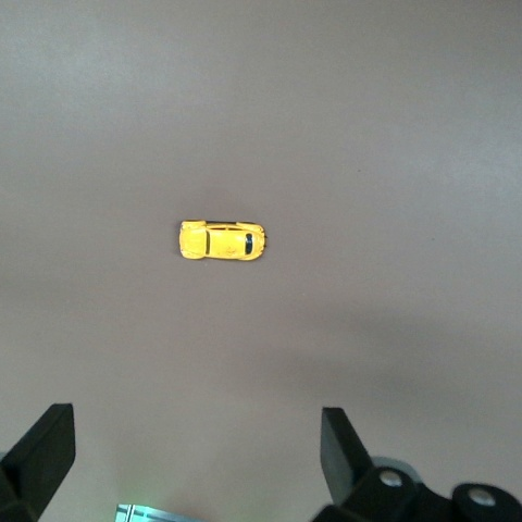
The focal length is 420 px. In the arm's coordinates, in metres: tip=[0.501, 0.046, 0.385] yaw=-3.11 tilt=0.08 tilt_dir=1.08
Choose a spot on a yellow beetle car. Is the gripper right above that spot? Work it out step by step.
Yellow beetle car: pixel (220, 239)
Where the gripper would land: (229, 257)
Offset right in the image ≈ -0.010 m
Offset up in the image ≈ 0.022 m
Image right, in the arm's axes = (cos(yaw), sin(yaw)) = (cos(-3.11), sin(-3.11)) = (-1.000, -0.032)
Image up, in the arm's axes = (-sin(yaw), cos(yaw)) = (0.032, -1.000)
Move = offset right × image right + offset up × image up = -0.010 × (-1.000, -0.032) + 0.022 × (0.032, -1.000) = (0.011, -0.022) m
New position = tip + move = (0.501, 0.046) + (0.011, -0.022) = (0.512, 0.024) m
Distance to move = √(0.011² + (-0.022)²) = 0.025 m
Lined up (within 0.02 m)? 0.025 ≥ 0.02, so no
